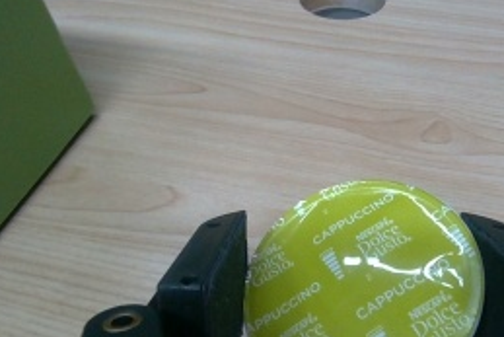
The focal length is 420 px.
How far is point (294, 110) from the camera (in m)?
0.183
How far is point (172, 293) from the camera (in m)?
0.066
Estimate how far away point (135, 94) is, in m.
0.192
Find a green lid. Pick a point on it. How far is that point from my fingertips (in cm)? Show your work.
Where the fingertips would meet: at (342, 252), depth: about 11.2 cm
Green lid: at (364, 283), depth: about 7.8 cm
Ahead = object depth - fingertip depth = 7.8 - 11.2 = -3.4 cm
Right of the fingertips: about 0.1 cm
Down from the fingertips: about 0.4 cm
Distance = sqrt(ahead^2 + right^2 + down^2) = sqrt((-3.4)^2 + 0.1^2 + 0.4^2) = 3.4 cm
